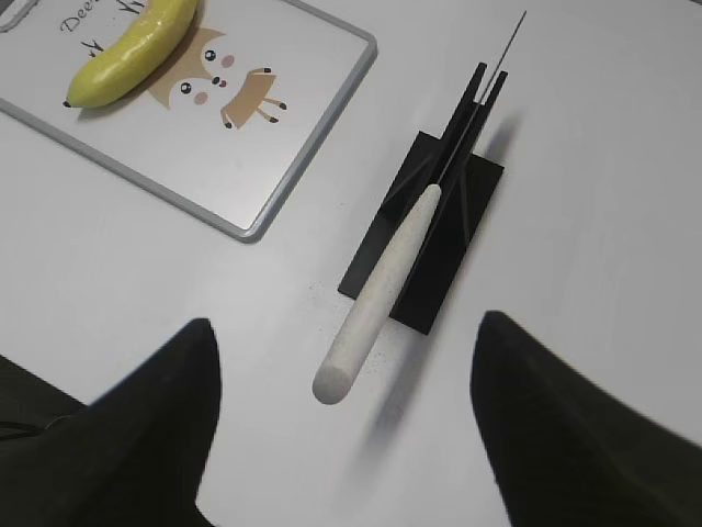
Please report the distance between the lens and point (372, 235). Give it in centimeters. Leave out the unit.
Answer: 43.7
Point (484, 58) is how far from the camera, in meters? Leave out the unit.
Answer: 0.488
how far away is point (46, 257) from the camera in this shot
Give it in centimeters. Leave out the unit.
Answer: 43.4
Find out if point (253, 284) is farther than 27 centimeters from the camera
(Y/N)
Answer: Y
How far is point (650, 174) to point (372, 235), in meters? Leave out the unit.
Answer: 0.239
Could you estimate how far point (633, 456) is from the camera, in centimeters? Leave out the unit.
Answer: 6.9
